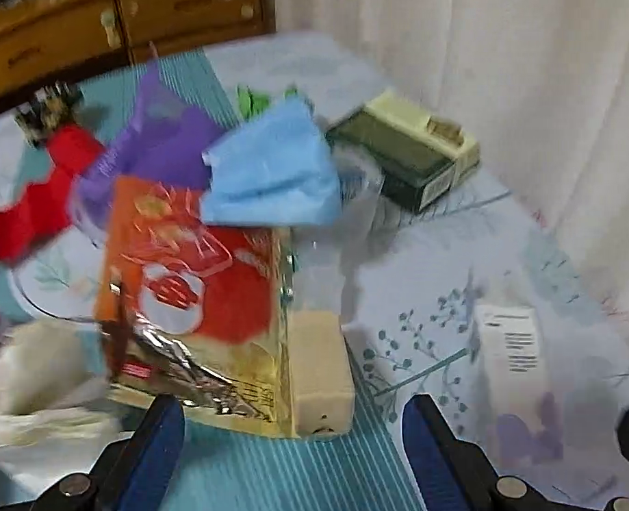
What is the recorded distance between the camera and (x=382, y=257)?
27.0 cm

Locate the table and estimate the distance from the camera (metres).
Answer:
(434, 272), 0.264 metres

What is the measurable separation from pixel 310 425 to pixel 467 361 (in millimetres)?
106

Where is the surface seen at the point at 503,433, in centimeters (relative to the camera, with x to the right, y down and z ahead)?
(8.5, 7.6, 16.2)

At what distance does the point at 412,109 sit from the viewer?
336 millimetres

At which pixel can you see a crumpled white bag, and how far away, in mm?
[37, 388], 132 mm

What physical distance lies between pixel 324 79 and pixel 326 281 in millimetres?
300

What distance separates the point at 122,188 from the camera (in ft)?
0.777

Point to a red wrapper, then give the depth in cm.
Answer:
[30, 207], 29.0 cm

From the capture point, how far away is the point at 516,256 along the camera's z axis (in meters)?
0.275

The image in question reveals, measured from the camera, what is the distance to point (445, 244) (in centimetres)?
28.0

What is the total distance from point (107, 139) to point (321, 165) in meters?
0.270

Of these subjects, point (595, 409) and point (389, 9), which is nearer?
point (595, 409)

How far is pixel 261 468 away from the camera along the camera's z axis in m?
0.182

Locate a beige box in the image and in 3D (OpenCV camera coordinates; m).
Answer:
(321,375), at (0.003, 0.049, 0.169)

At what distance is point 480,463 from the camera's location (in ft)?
0.259

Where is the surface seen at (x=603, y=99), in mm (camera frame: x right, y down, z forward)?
(231, -130, 263)

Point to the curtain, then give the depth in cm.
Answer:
(598, 39), 24.4 cm

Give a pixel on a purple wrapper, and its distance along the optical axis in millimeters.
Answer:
(160, 142), 253 millimeters

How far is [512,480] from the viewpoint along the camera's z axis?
7.2cm

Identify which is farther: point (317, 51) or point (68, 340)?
point (317, 51)

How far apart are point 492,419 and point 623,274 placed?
23.8cm

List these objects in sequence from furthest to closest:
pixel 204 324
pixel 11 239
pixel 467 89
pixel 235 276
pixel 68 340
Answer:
pixel 467 89 > pixel 11 239 > pixel 235 276 > pixel 204 324 > pixel 68 340
